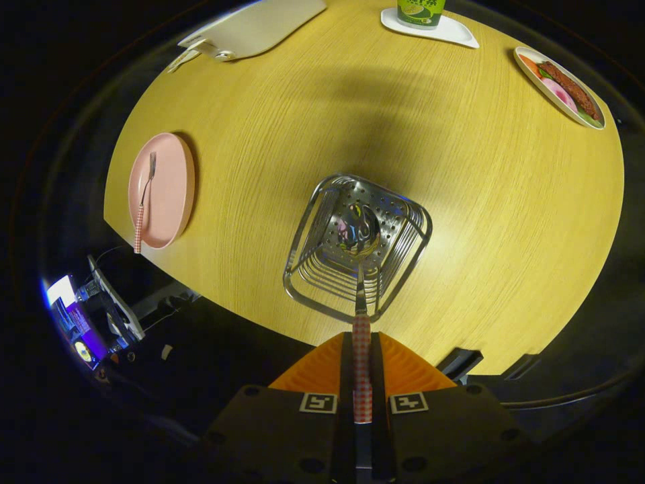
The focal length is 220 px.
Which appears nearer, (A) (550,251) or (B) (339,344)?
(B) (339,344)

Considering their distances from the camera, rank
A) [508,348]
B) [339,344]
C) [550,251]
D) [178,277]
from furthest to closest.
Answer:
1. [178,277]
2. [508,348]
3. [550,251]
4. [339,344]

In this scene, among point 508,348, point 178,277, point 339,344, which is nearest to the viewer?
point 339,344

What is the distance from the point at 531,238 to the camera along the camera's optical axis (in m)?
0.157

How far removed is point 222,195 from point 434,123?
0.270m

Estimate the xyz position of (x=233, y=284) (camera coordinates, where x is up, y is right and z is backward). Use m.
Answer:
(-0.070, -0.139, -0.314)

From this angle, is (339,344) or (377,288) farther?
(377,288)

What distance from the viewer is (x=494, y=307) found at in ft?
0.641

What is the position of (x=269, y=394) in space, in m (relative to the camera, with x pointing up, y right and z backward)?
(-0.067, -0.025, -0.064)

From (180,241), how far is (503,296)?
490 millimetres

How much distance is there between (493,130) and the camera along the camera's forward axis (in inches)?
5.62

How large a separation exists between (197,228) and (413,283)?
318mm

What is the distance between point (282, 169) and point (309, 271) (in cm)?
13.9

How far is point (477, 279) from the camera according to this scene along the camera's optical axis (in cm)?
19.6

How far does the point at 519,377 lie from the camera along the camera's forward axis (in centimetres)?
20.0

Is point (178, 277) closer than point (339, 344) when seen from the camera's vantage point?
No

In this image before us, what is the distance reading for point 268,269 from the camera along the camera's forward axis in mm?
283

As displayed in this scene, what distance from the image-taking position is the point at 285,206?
0.818 ft

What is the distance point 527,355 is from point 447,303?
0.711 feet

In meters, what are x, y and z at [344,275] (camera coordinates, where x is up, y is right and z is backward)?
(-0.042, 0.024, -0.240)

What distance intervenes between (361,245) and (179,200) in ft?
0.945

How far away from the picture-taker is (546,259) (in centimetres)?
15.3

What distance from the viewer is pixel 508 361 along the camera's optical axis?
203 millimetres
